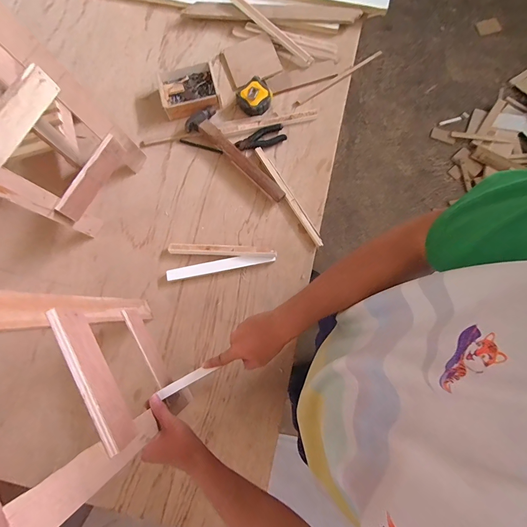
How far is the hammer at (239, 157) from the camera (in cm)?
73.8
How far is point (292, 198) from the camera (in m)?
0.730
